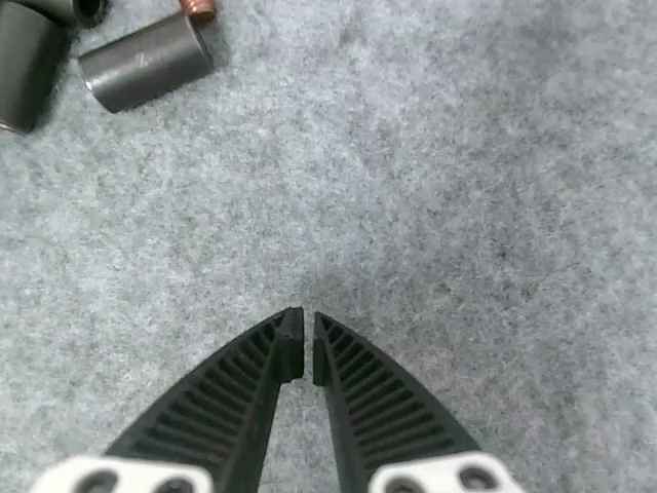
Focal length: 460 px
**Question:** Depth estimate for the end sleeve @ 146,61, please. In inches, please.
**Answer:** approximately 5.2 in

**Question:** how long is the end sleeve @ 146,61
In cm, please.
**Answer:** approximately 3.5 cm

